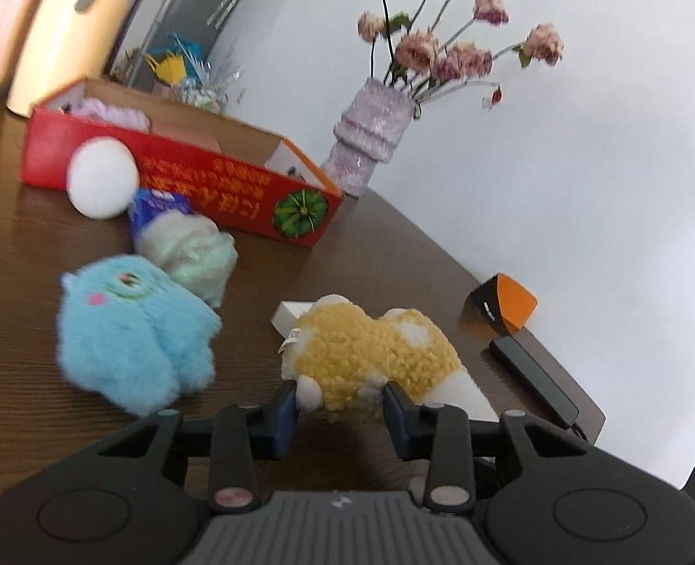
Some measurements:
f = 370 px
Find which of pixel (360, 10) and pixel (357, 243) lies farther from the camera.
pixel (360, 10)
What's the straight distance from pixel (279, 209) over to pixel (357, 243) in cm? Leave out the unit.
17.0
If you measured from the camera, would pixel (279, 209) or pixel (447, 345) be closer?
pixel (447, 345)
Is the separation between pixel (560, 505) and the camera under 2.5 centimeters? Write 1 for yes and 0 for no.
0
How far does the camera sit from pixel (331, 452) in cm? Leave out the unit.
19.3
